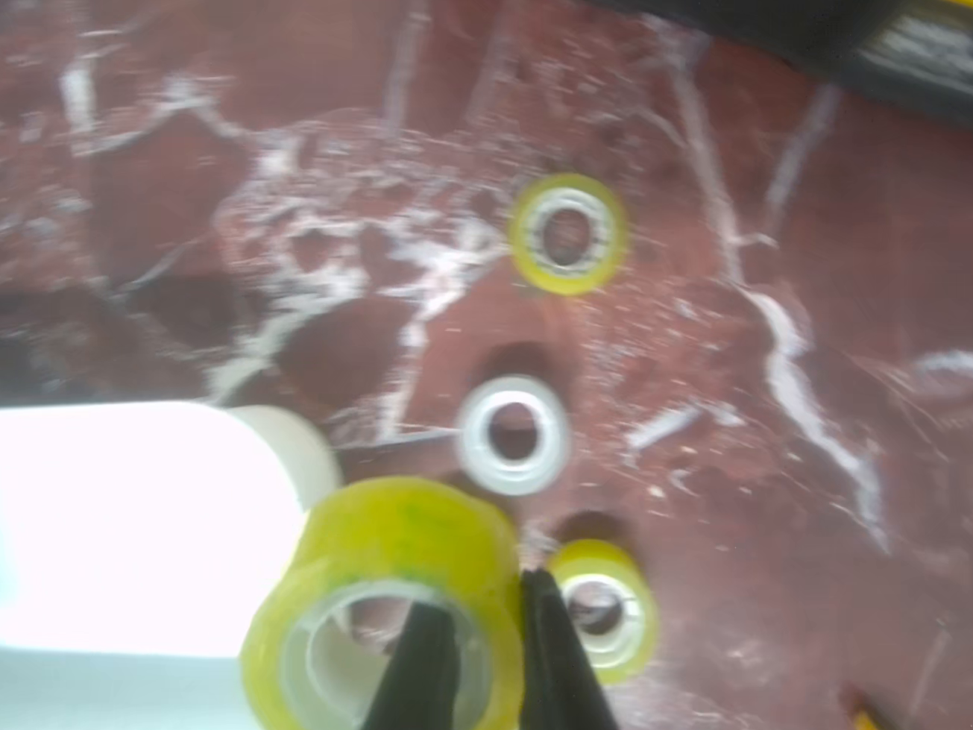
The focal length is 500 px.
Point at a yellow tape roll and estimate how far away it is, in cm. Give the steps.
Position in the image: (567, 190)
Edge pixels: (508, 234), (628, 234)
Size in pixels = 628 - 508 = 120 px
Actual size ≈ 5.0 cm
Distance from the camera = focal length * actual size / size in pixels = 500 * 5.0 / 120 = 20.8 cm
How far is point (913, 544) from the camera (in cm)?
20.8
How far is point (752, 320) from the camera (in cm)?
22.0
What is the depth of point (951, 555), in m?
0.21
